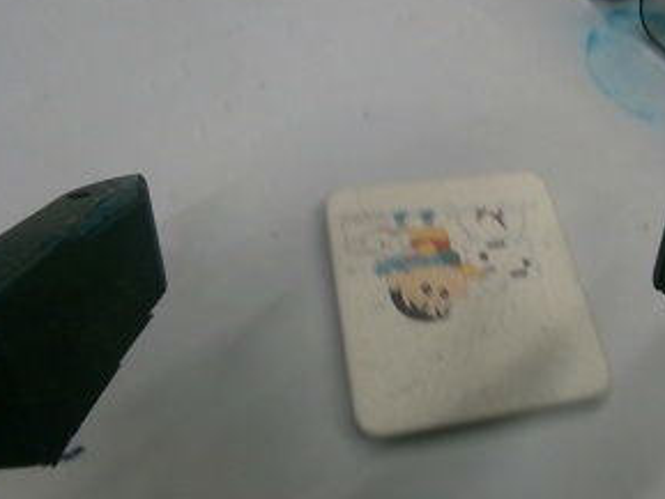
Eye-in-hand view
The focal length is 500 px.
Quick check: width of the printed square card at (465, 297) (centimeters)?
The printed square card at (465, 297): about 5.9 centimeters.
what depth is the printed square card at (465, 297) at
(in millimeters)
Maybe 121 millimeters.
